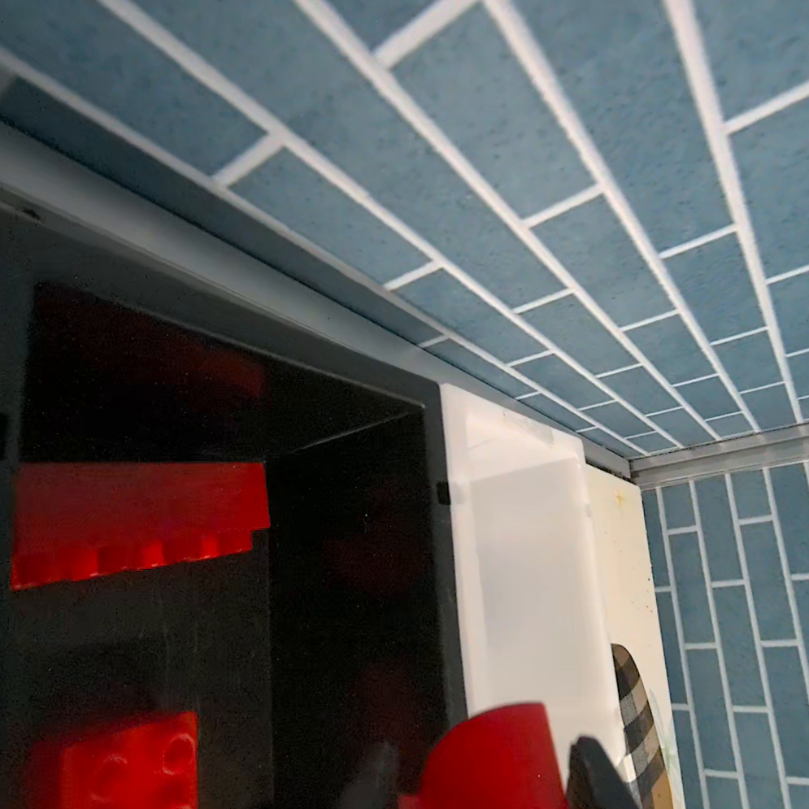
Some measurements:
### How far left or right, up or down, and forward or back must the fingertips move to reach the red lego located at (113, 784), in cm?
left by 8.9 cm, down by 4.1 cm and forward by 2.0 cm

